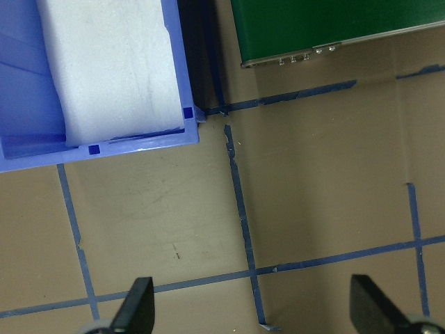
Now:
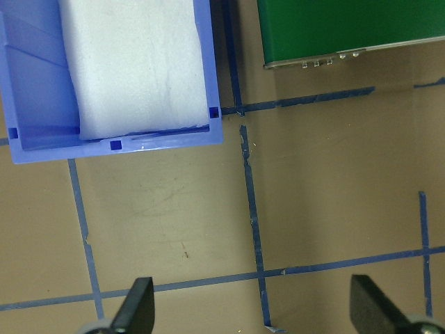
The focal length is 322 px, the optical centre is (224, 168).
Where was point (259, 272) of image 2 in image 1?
[250, 270]
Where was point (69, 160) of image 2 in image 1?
[58, 166]
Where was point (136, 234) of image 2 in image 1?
[127, 237]
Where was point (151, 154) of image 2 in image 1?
[138, 158]
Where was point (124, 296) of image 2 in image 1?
[119, 299]
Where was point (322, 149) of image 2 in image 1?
[307, 144]
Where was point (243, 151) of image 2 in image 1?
[228, 150]
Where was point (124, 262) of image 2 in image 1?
[116, 266]
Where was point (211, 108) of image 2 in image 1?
[184, 109]
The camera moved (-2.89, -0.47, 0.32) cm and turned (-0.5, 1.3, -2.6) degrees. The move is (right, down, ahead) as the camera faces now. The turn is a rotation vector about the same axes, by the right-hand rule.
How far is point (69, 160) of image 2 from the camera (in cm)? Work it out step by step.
In image 1: (58, 166)
Lens distortion: small
Without the rotation = (58, 166) rotated by (0.5, -1.3, 2.6) degrees = (49, 155)
Parallax in x = 49 − 69 = -20 px
Pixels from centre = 49 − 224 = -175 px
Depth = (focal length × move right − pixels from centre × move ahead) ÷ parallax = (322 × (-2.89) − (-175) × 0.32) ÷ (-20) = (-930.58 − (-56)) ÷ (-20) = -874.58 ÷ (-20) = 43.7 cm
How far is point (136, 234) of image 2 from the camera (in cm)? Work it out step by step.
In image 1: (127, 237)
Lens distortion: small
Without the rotation = (127, 237) rotated by (0.5, -1.3, 2.6) degrees = (116, 230)
Parallax in x = 116 − 136 = -20 px
Pixels from centre = 116 − 224 = -108 px
Depth = (focal length × move right − pixels from centre × move ahead) ÷ parallax = (322 × (-2.89) − (-108) × 0.32) ÷ (-20) = (-930.58 − (-34.56)) ÷ (-20) = -896.02 ÷ (-20) = 44.8 cm
